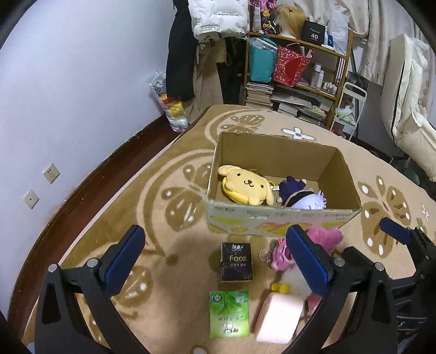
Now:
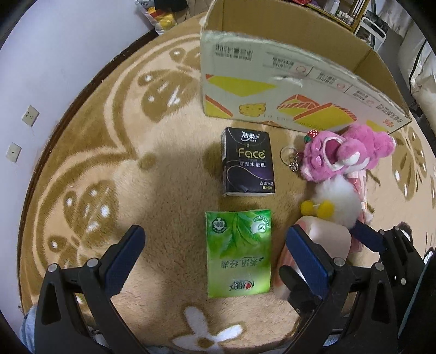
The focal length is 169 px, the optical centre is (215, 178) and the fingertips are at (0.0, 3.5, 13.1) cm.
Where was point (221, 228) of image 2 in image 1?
[218, 300]
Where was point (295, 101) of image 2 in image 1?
[265, 225]
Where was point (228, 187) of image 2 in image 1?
[223, 278]
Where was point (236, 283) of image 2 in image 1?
[226, 329]
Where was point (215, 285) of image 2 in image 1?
[214, 330]
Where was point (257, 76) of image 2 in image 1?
[239, 217]
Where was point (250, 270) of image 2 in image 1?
[235, 322]
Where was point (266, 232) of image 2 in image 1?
[244, 302]
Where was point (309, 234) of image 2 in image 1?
[269, 306]
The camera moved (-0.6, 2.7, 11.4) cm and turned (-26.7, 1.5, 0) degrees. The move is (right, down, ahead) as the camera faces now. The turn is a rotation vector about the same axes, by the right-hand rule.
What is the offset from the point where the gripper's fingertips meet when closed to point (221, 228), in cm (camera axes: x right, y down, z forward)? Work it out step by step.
In image 1: (218, 300)
Lens distortion: too large to triangulate
Depth ≈ 12.5 cm
Right of the camera ≈ 0.5 cm
Down from the camera ≈ 3.9 cm
From the fingertips = (right, down, depth) − fingertips = (0.5, 3.9, 12.5) − (0.0, 3.5, 13.1) = (0.5, 0.4, -0.6) cm
Between the fingers? yes
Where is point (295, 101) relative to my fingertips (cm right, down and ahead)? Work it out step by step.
In image 1: (265, 225)
Lens distortion: too large to triangulate
Depth ≈ 13.1 cm
Right of the camera ≈ 7.3 cm
Down from the camera ≈ -7.1 cm
From the fingertips = (right, down, depth) − fingertips = (7.3, -7.1, 13.1) − (0.0, 3.5, 13.1) = (7.3, -10.6, 0.0) cm
Between the fingers? no
